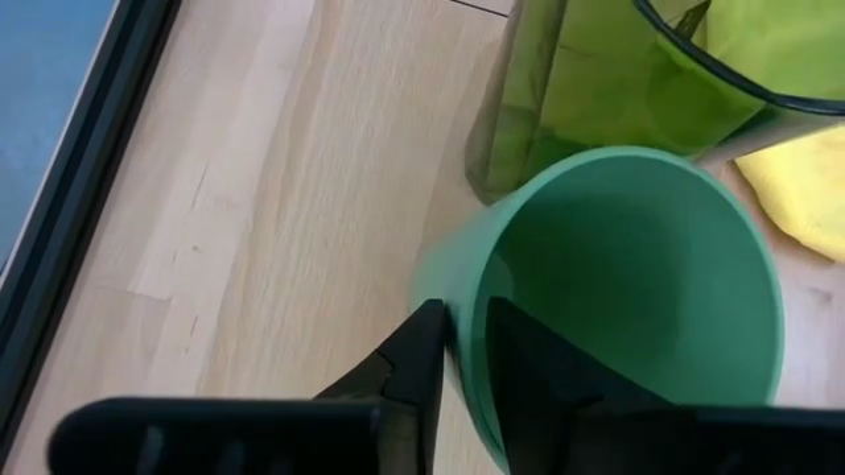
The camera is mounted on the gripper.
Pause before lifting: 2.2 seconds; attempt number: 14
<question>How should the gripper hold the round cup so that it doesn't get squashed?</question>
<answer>Pinch its wall gently near the rim, with one finger inside and one outside.</answer>
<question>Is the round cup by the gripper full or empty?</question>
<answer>The round cup looks empty.</answer>
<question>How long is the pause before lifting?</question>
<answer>2.2 seconds</answer>
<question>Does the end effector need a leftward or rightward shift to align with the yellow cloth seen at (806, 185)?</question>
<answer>right</answer>
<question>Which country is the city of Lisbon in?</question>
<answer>Portugal</answer>
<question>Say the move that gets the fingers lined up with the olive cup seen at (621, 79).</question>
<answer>right 3.9cm, up 5.7cm</answer>
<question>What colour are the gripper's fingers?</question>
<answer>The gripper's fingers are black.</answer>
